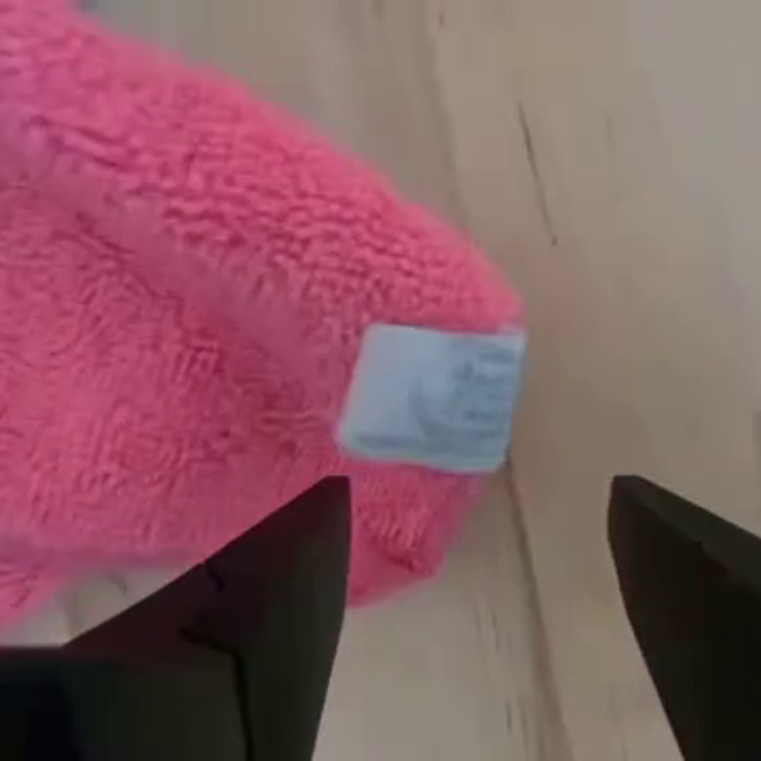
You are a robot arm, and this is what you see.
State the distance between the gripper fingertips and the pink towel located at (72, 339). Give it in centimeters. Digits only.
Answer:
7.2
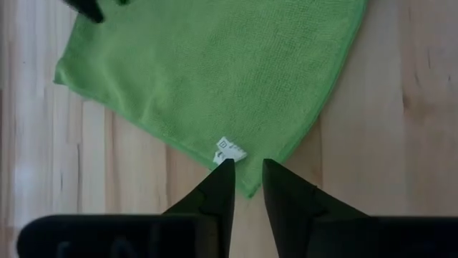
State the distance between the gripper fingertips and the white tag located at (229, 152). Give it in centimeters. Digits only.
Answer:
7.2
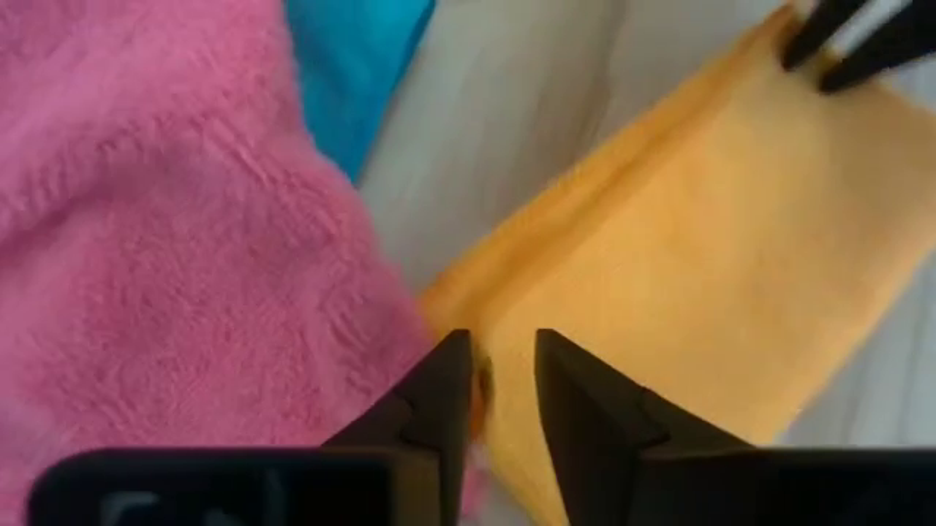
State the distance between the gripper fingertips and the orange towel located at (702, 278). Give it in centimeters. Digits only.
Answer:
7.7
